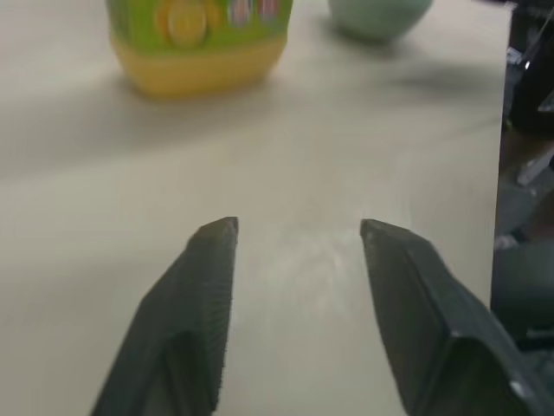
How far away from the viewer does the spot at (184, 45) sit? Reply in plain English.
About 0.209 metres from the camera.
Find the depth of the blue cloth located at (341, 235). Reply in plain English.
I don't see a blue cloth.
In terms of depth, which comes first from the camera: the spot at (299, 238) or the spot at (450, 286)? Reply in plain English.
The spot at (450, 286) is closest.
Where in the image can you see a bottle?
(199, 43)
